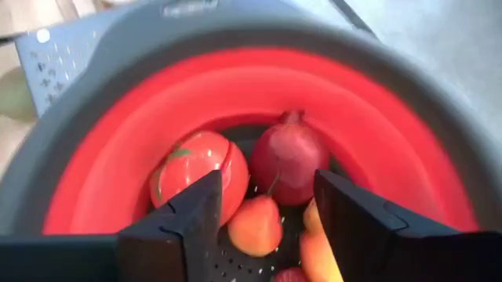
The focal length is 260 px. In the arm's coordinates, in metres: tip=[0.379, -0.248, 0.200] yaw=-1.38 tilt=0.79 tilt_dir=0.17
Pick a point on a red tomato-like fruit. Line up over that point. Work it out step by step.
Red tomato-like fruit: pixel (206, 153)
Going straight down, the gripper lands at: (266, 200)
Gap right in the picture ≈ -0.033 m
Gap up in the picture ≈ 0.021 m
Picture right, in the arm's axes = (cos(yaw), sin(yaw)) = (cos(-1.38), sin(-1.38)) = (0.190, -0.982)
Picture up, in the arm's axes = (-sin(yaw), cos(yaw)) = (0.982, 0.190)
Move = gap right × picture right + gap up × picture up = -0.033 × (0.190, -0.982) + 0.021 × (0.982, 0.190) = (0.014, 0.036) m
New position = tip + move = (0.379, -0.248) + (0.014, 0.036) = (0.393, -0.212) m
Length of the move = √(0.014² + 0.036²) = 0.039 m
Lined up to begin with (within 0.02 m)? 0.039 ≥ 0.02, so no
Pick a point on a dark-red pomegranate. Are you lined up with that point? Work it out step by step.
Dark-red pomegranate: pixel (290, 153)
Going straight down, the gripper lands at: (266, 200)
Gap right in the picture ≈ 0.012 m
Gap up in the picture ≈ 0.022 m
Picture right, in the arm's axes = (cos(yaw), sin(yaw)) = (cos(-1.38), sin(-1.38)) = (0.190, -0.982)
Picture up, in the arm's axes = (-sin(yaw), cos(yaw)) = (0.982, 0.190)
Move = gap right × picture right + gap up × picture up = 0.012 × (0.190, -0.982) + 0.022 × (0.982, 0.190) = (0.024, -0.008) m
New position = tip + move = (0.379, -0.248) + (0.024, -0.008) = (0.403, -0.256) m
Length of the move = √(0.024² + (-0.008)²) = 0.025 m
Lined up (within 0.02 m)? 0.025 ≥ 0.02, so no
